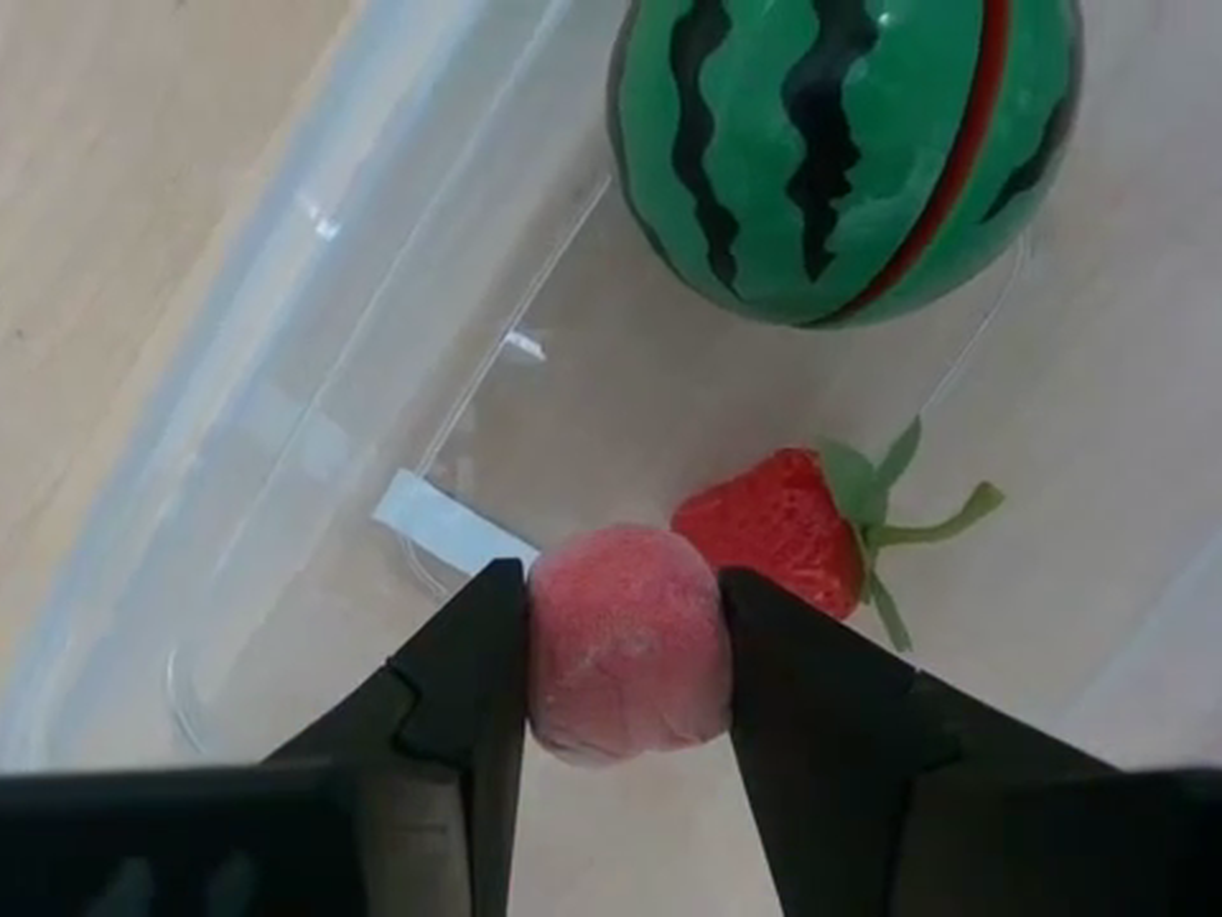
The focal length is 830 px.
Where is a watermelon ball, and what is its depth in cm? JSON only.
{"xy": [841, 128], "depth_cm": 9.2}
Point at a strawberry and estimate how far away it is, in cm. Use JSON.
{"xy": [790, 523], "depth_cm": 14.1}
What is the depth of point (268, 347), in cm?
15.7
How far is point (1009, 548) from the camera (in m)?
0.167
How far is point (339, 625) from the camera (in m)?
0.170
